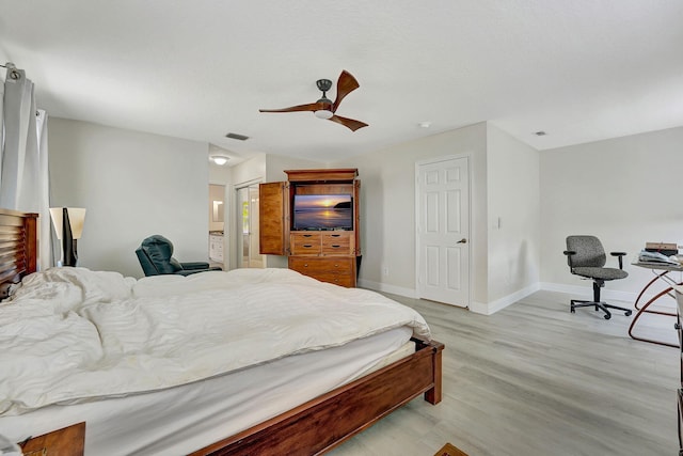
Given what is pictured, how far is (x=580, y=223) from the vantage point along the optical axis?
4.53 metres

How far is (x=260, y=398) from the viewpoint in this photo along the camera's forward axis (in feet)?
3.78

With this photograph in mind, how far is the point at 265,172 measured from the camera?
5082 millimetres

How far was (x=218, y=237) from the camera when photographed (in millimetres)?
7148

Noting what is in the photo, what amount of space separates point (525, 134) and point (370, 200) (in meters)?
2.47

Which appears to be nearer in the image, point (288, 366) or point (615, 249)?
point (288, 366)

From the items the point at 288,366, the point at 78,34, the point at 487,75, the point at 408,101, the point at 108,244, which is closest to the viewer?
the point at 288,366

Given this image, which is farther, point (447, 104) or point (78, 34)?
point (447, 104)

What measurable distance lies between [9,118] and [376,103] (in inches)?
114

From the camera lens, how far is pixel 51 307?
130cm

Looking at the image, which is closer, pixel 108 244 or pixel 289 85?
pixel 289 85

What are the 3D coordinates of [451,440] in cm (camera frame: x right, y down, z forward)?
(57, 110, 148)

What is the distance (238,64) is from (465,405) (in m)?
2.95

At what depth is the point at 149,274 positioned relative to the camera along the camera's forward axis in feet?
9.84

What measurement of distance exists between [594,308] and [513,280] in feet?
3.12

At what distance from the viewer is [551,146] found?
15.4ft

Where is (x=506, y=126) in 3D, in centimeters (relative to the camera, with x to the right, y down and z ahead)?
(216, -133, 375)

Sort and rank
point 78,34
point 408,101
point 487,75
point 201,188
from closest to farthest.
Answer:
point 78,34 → point 487,75 → point 408,101 → point 201,188

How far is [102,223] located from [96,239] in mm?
211

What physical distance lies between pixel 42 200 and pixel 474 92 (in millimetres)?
4070

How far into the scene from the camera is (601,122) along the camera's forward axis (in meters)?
3.58

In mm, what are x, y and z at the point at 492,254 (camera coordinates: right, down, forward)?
(1927, 340, 3654)

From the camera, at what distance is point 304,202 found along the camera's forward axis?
472 cm
